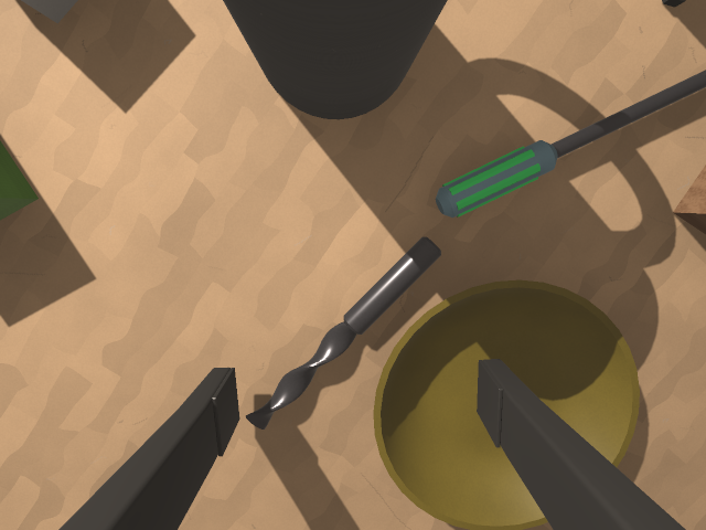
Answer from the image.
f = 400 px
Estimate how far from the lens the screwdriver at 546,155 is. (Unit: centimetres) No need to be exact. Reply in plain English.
The camera is separated from the screwdriver at 546,155 by 16 cm.
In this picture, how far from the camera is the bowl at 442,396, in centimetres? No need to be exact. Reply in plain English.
Measured from the camera, the bowl at 442,396 is 19 cm away.
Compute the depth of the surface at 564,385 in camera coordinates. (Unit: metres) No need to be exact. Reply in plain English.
From the viewpoint of this photo, the surface at 564,385 is 0.19 m away.
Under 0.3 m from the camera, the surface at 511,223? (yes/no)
yes
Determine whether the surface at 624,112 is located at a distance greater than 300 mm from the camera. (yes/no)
no
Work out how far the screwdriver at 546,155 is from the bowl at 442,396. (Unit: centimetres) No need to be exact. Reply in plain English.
The distance separating the screwdriver at 546,155 and the bowl at 442,396 is roughly 11 cm.
